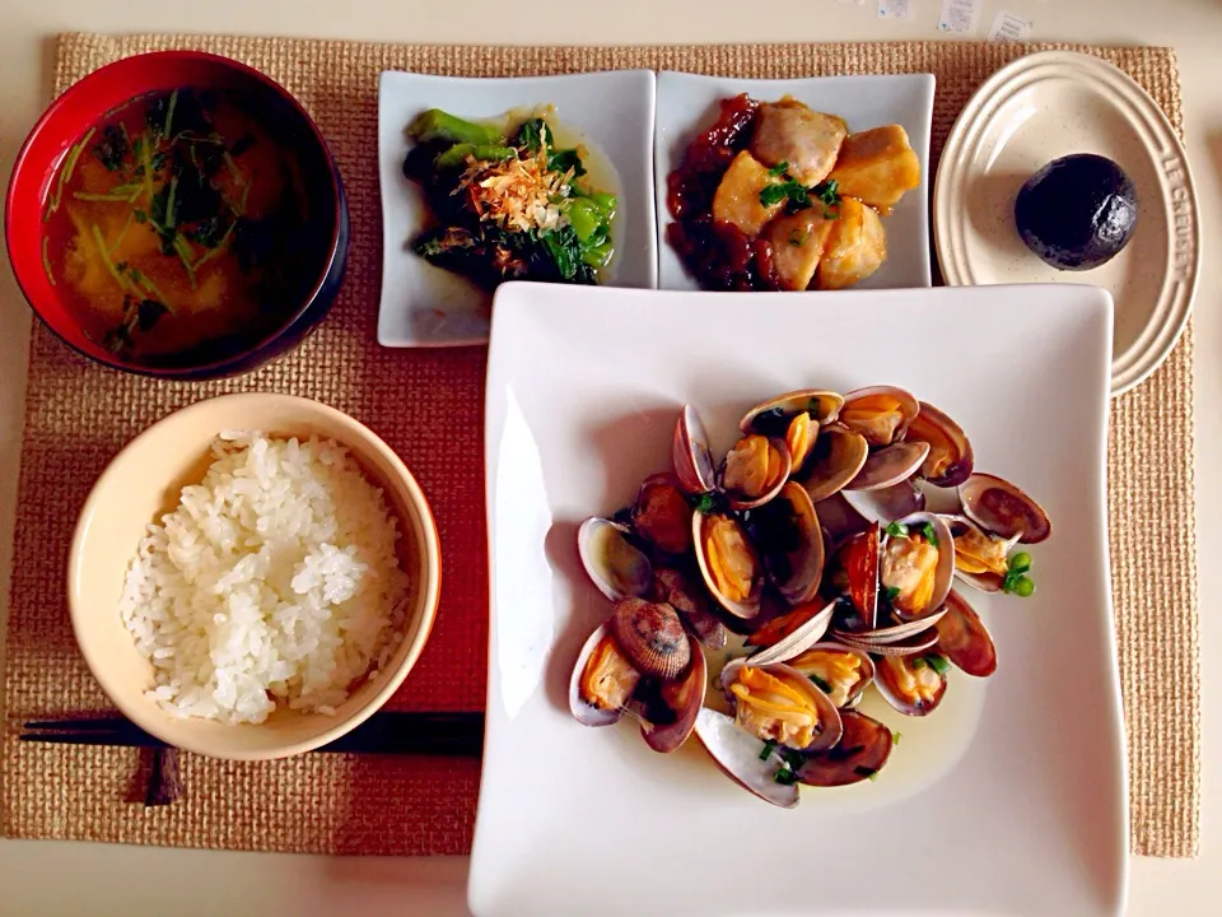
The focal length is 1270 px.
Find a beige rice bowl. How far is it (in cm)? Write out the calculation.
Position in the image: (267, 583)
Edge pixels: (173, 713), (354, 461)
Span in the image = √((354 − 173)² + (713 − 461)²) = 310 px
Real span ≈ 10.1 cm
Distance = focal length × real span / span in the image = 1270 × 10.1 / 310 = 41.4 cm
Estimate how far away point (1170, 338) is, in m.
0.451
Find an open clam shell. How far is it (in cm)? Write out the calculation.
Position in the image: (791, 543)
Edge pixels: (782, 488), (800, 604)
Span in the image = √((800 − 782)² + (604 − 488)²) = 117 px
Real span ≈ 3.9 cm
Distance = focal length × real span / span in the image = 1270 × 3.9 / 117 = 42.3 cm
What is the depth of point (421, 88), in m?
0.449
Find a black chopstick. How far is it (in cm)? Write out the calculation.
Position in the image: (354, 743)
Edge pixels: (22, 735), (480, 735)
Span in the image = 480 − 22 = 458 px
Real span ≈ 15.8 cm
Distance = focal length × real span / span in the image = 1270 × 15.8 / 458 = 43.8 cm
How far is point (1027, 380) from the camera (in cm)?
43.5
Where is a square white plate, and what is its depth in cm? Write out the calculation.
Position in the image: (579, 116)
Edge pixels: (383, 271), (653, 91)
Span in the image = √((653 − 383)² + (271 − 91)²) = 324 px
Real span ≈ 11.4 cm
Distance = focal length × real span / span in the image = 1270 × 11.4 / 324 = 44.7 cm
